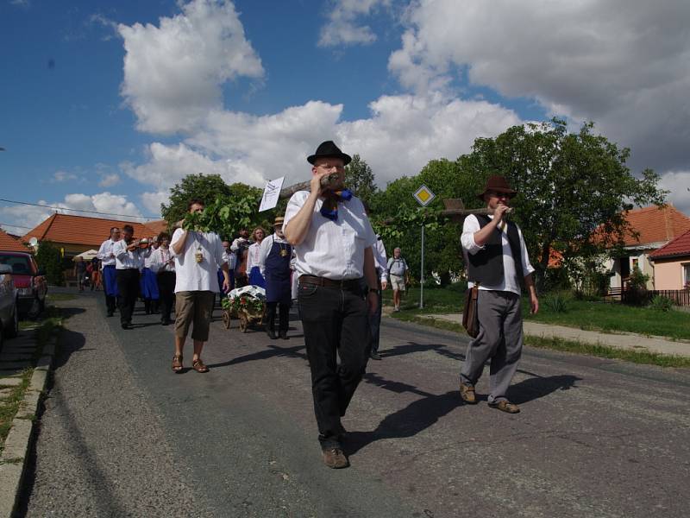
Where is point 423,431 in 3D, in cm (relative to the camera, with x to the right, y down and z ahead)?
(60, 132, 453)

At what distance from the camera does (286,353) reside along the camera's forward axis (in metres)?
8.38

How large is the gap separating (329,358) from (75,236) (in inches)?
2550

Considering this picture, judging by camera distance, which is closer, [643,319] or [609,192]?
[643,319]

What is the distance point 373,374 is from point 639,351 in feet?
15.2

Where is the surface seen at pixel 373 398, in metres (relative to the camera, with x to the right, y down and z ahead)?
(0.28, 1.33, 5.63)

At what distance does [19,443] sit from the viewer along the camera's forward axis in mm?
4062

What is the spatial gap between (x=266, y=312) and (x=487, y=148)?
21.2 metres

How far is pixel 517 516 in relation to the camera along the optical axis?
9.95ft

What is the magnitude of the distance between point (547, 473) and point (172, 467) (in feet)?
7.80

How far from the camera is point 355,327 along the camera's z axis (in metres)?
4.00

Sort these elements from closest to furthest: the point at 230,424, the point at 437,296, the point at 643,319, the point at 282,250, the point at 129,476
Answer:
1. the point at 129,476
2. the point at 230,424
3. the point at 282,250
4. the point at 643,319
5. the point at 437,296

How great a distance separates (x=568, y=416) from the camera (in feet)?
16.1

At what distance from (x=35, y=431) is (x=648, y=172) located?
29.0 metres

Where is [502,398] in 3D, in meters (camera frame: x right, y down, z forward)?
(1.37, 1.22, 5.14)

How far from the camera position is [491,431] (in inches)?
177

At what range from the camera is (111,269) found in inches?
534

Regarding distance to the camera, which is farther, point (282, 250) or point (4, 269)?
point (282, 250)

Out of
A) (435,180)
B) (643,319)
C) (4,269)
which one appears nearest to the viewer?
(4,269)

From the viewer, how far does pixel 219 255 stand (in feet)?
25.0

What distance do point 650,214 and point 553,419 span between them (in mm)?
41548

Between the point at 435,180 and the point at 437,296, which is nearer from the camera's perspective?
the point at 437,296

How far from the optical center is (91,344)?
927 centimetres
